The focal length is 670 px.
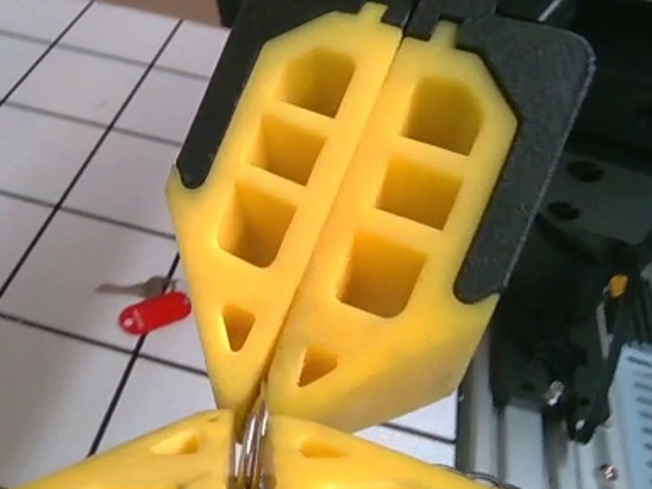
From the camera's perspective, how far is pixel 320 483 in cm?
7.3

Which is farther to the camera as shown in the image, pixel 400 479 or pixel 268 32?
pixel 268 32

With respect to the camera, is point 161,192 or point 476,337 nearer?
point 476,337

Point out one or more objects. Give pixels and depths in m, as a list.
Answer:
- keys (153, 312): 0.426 m

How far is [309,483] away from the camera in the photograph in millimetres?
72

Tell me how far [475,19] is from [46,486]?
83 millimetres

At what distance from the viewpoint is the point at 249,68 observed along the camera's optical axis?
10.3cm

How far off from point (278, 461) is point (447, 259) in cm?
3.6

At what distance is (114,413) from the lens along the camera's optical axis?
38.1cm

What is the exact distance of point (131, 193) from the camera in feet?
1.635

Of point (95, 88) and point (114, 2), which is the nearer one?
point (95, 88)

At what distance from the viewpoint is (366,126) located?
0.325 ft

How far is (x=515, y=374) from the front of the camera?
1.453 feet

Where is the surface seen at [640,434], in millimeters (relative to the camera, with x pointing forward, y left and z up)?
(442, -191, -115)

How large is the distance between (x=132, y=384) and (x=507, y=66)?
34.8 cm

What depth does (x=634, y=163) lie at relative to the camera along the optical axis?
5.37 inches

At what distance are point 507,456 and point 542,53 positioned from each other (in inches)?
14.15

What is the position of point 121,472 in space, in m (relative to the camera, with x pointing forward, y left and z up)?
(0.072, 0.022, -0.025)
